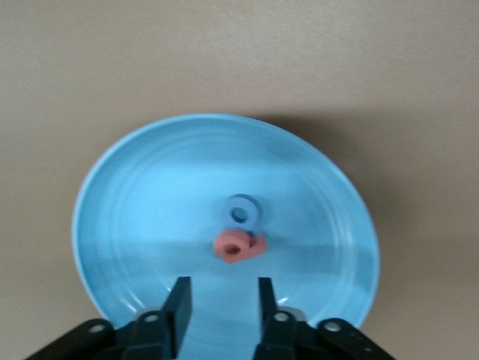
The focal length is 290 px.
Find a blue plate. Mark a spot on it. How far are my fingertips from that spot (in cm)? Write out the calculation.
Where the fingertips would meet: at (223, 293), depth ≈ 16.4 cm
Blue plate: at (148, 217), depth ≈ 20.0 cm
Forward = object depth - fingertip depth = 20.0 - 16.4 = 3.6 cm
Right of the fingertips ≈ -5.4 cm
Down from the fingertips ≈ -3.9 cm
Total distance = √(forward² + right² + down²) = √(3.6² + (-5.4)² + (-3.9)²) = 7.6 cm
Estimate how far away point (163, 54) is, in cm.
17.3
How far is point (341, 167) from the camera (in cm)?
18.1
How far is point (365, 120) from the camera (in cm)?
17.0
